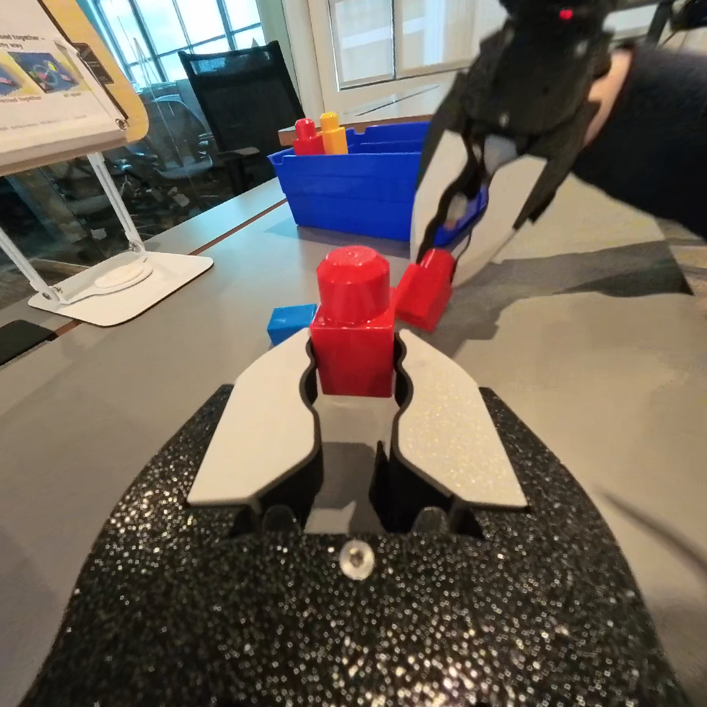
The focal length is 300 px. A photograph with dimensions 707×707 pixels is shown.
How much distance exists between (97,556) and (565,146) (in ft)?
0.863

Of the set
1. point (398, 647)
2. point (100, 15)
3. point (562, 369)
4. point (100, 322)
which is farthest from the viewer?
point (100, 15)

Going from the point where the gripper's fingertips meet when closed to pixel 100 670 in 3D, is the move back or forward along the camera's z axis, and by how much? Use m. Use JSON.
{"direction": "back", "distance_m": 0.105}

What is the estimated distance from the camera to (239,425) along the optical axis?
79mm

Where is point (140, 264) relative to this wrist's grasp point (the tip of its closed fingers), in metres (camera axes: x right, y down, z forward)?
(-0.319, -0.125, 0.300)

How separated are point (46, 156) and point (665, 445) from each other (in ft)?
1.907

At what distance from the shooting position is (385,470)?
0.565 feet

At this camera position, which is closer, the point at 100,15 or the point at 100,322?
the point at 100,322

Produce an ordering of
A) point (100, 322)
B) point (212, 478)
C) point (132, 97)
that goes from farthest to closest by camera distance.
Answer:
1. point (132, 97)
2. point (100, 322)
3. point (212, 478)

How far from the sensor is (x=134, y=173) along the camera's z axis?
2.847 metres

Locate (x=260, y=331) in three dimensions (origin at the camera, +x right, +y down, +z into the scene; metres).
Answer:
(-0.092, -0.022, 0.291)

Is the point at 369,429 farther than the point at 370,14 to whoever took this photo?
No

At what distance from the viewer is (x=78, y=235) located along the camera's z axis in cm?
265.7

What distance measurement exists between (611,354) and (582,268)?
12.7 centimetres

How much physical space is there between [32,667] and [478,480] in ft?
0.686

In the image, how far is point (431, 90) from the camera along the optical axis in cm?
122.8

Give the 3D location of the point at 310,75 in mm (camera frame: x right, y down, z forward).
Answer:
(-499, -3258, 3478)

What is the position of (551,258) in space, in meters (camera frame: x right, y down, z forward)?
(0.212, -0.102, 0.317)

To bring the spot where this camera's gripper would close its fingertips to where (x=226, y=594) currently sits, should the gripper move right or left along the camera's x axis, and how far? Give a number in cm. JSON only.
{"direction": "left", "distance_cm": 2.0}

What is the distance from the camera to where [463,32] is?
113.70 inches

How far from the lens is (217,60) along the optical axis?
1.178m

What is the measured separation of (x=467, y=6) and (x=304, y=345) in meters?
4.323

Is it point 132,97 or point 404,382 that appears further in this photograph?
point 132,97

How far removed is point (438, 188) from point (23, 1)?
49.4cm

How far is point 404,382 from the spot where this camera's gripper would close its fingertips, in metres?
0.052

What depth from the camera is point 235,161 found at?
111.4 centimetres

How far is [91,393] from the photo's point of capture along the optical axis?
10.13 inches
